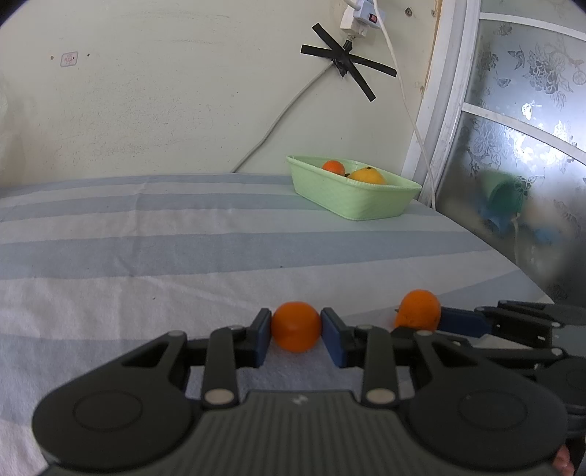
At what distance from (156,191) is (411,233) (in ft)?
1.156

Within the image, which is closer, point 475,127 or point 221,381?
point 221,381

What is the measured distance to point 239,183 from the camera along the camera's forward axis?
41.4 centimetres

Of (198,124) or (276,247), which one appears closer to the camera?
(276,247)

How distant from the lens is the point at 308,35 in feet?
1.257

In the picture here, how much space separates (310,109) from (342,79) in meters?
0.096

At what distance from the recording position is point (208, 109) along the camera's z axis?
40.0cm

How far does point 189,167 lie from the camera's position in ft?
1.467

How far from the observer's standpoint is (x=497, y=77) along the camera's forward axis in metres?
0.391

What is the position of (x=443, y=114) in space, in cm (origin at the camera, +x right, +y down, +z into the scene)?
(35.6, -33.7, 54.3)

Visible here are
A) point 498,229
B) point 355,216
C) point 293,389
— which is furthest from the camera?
point 498,229

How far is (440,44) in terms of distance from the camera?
45.3 cm

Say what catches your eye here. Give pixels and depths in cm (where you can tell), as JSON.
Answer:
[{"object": "patterned glass door", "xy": [513, 147]}, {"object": "striped cloth", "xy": [183, 256], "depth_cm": 21.1}]

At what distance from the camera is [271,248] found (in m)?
0.250

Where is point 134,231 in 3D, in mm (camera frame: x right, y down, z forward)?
(-159, -19, 228)

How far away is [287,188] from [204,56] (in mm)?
272

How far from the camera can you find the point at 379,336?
3.67 inches

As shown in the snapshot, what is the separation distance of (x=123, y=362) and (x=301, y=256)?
0.191m
